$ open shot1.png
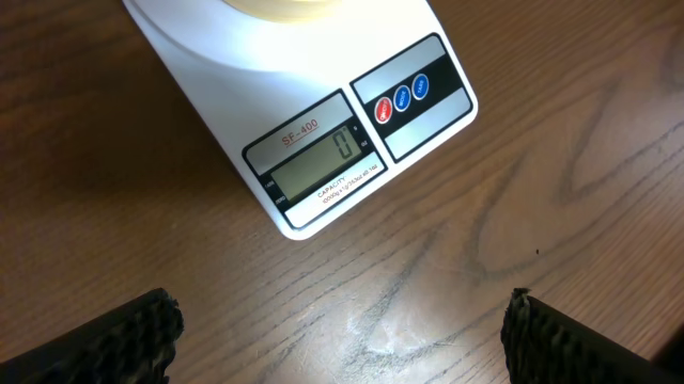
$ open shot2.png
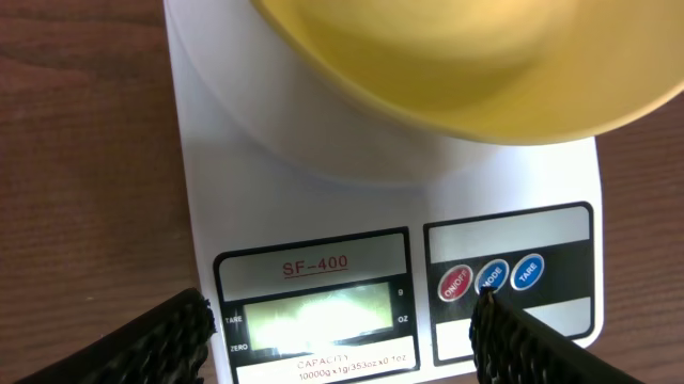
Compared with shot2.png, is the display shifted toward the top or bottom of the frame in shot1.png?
top
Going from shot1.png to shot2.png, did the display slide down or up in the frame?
down
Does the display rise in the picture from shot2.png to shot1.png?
yes
